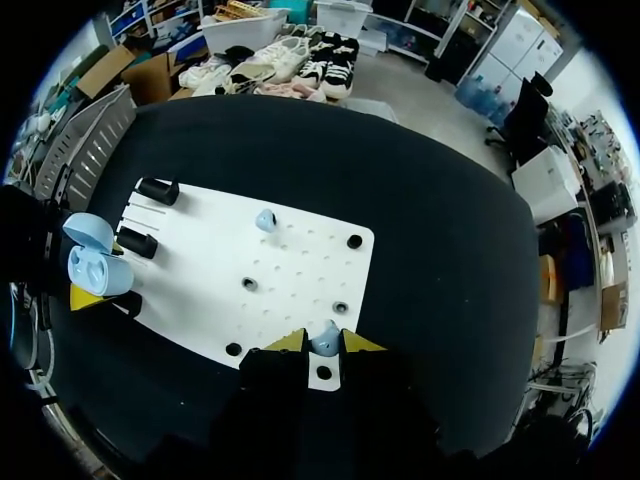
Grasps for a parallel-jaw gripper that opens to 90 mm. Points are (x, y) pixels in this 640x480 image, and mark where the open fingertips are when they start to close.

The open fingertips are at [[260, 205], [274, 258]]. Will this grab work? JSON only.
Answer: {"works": true}

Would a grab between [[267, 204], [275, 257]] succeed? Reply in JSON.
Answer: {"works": true}

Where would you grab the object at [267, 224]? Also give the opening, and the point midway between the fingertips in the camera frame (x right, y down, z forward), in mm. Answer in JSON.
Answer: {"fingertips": [[249, 228], [288, 230]], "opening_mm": 35, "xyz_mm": [-50, -19, 181]}

